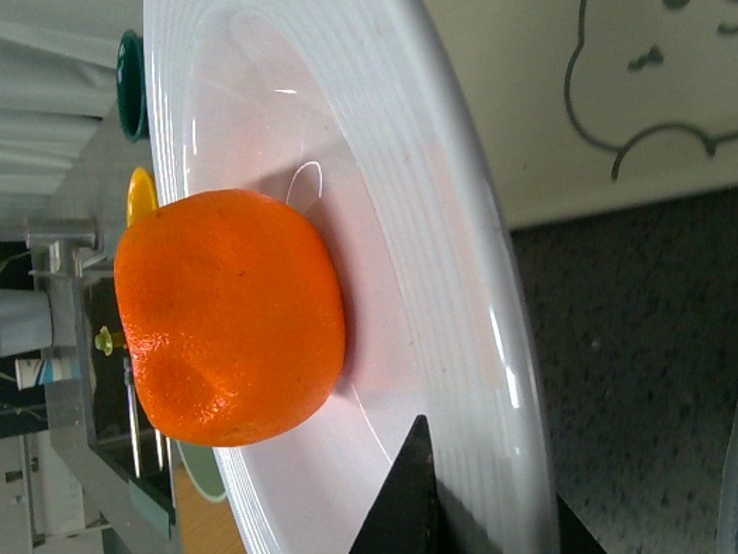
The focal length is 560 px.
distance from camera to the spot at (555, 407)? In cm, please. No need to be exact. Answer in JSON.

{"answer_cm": 21}

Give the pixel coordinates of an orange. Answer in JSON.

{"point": [228, 317]}

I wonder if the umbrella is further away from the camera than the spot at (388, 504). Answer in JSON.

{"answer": null}

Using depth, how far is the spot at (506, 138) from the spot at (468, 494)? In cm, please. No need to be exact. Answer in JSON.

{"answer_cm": 17}

